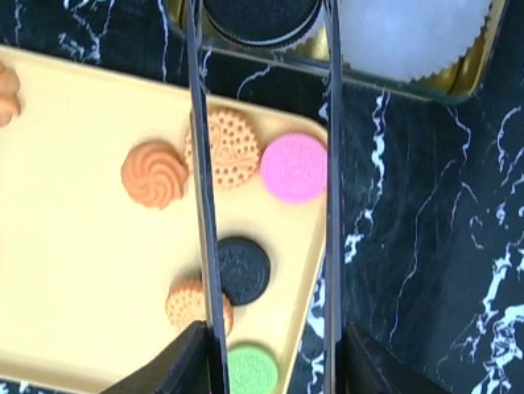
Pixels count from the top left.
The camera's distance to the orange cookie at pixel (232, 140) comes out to twelve inches.
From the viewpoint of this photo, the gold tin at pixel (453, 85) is twelve inches away.
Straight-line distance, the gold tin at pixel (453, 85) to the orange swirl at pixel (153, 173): seven inches.
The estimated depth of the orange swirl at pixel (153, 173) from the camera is thirteen inches.
